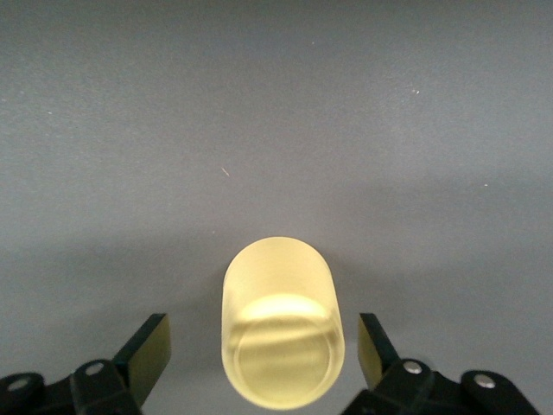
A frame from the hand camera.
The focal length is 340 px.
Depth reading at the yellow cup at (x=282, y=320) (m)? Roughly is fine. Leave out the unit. 0.15
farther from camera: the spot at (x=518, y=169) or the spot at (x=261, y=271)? spot at (x=518, y=169)
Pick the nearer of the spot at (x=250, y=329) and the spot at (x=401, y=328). spot at (x=250, y=329)
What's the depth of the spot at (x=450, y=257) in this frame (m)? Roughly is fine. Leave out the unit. 0.24
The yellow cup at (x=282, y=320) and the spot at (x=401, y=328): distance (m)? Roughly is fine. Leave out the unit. 0.13
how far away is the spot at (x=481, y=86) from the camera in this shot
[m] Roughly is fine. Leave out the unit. 0.22
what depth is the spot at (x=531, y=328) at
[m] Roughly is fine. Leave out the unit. 0.25
